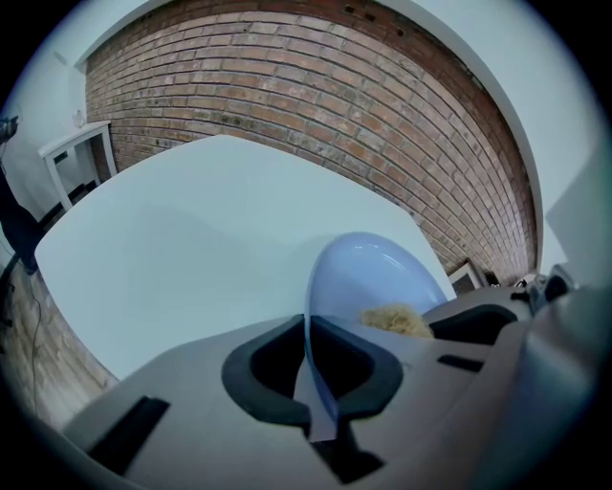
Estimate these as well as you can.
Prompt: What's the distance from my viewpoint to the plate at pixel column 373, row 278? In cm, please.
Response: 18.2

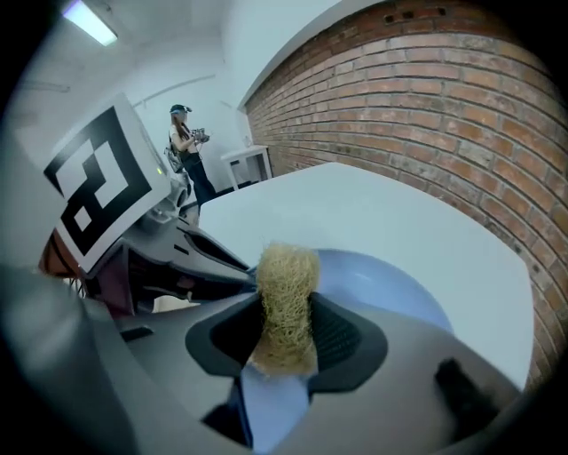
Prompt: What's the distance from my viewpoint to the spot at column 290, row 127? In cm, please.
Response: 98.6

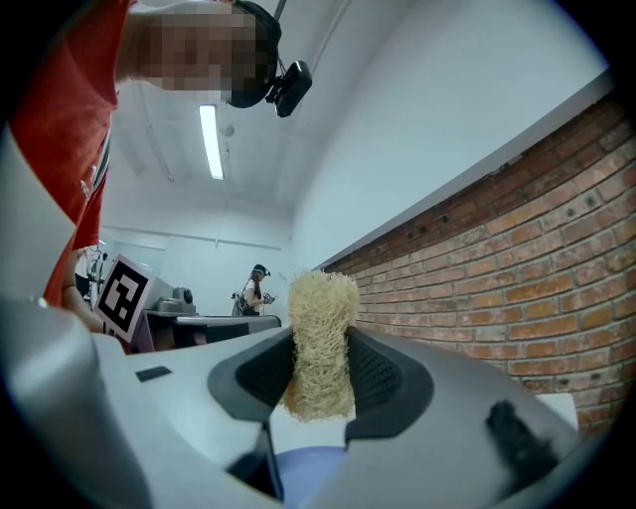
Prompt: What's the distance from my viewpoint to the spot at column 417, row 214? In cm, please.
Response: 60.6

